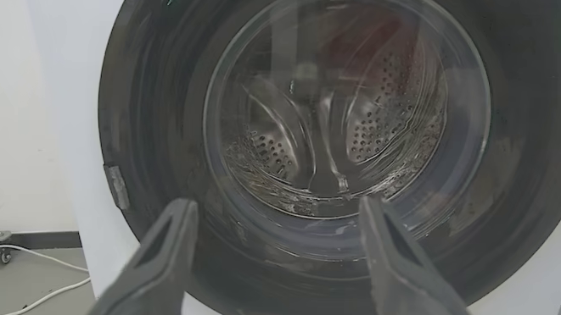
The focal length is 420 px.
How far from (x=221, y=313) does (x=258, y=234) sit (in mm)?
102

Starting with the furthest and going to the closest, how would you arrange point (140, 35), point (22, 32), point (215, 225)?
point (22, 32) → point (215, 225) → point (140, 35)

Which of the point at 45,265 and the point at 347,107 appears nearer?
the point at 347,107

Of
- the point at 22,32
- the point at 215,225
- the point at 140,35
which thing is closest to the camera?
the point at 140,35

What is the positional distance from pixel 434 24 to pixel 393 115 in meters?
0.113

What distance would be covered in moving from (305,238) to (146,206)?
19.8 centimetres

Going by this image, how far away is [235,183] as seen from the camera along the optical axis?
0.494m

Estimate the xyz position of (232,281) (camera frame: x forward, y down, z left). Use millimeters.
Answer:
(476, 144, 56)

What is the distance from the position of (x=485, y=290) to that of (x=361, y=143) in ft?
0.736

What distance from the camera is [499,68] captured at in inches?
16.08

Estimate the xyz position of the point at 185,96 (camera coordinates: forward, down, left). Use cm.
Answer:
(42.2, -6.0, 9.5)

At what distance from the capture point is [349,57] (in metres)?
0.456

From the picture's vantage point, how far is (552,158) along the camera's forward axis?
0.424 meters

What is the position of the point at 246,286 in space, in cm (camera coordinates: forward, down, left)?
(48.1, 15.1, 4.1)

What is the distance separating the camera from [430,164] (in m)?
0.520

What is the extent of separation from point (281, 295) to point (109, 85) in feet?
0.972

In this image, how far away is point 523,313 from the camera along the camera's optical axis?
0.542m

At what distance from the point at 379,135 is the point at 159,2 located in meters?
0.282

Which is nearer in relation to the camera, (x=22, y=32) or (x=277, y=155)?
(x=277, y=155)

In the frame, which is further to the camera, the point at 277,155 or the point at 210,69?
the point at 277,155

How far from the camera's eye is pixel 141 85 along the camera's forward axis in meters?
0.398

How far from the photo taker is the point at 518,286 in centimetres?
52.5

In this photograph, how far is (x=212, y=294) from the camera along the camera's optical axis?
47.3 centimetres
